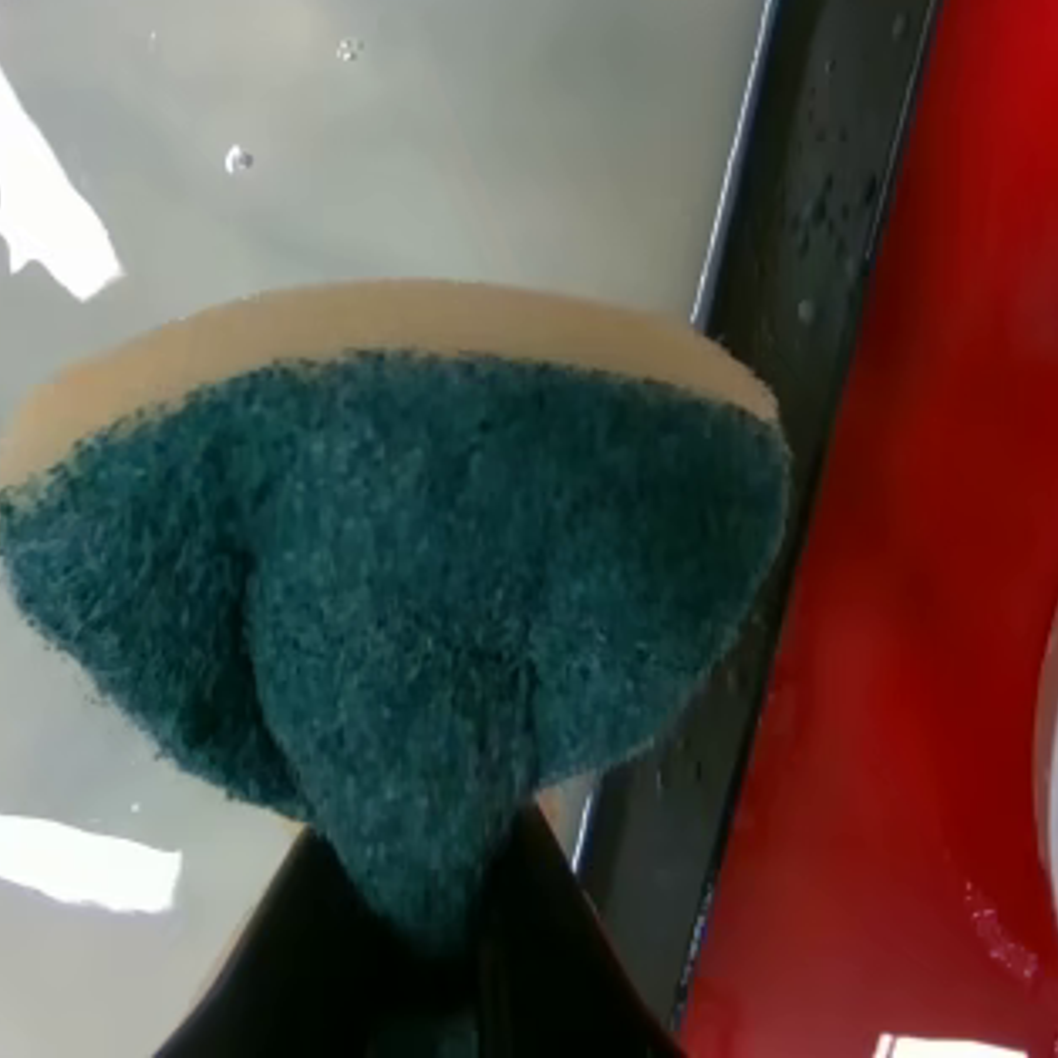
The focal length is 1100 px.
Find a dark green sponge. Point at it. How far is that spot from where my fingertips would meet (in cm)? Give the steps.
Where the fingertips would meet: pixel (422, 842), depth ≈ 9.5 cm
Dark green sponge: pixel (389, 567), depth ≈ 7.3 cm
Forward = object depth − fingertip depth = 7.3 − 9.5 = -2.2 cm
Right of the fingertips ≈ -0.2 cm
Down from the fingertips ≈ -2.6 cm
Total distance = √(forward² + right² + down²) = √((-2.2)² + (-0.2)² + (-2.6)²) = 3.4 cm
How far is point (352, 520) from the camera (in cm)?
7.3
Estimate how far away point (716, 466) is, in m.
0.08
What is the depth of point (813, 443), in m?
0.13
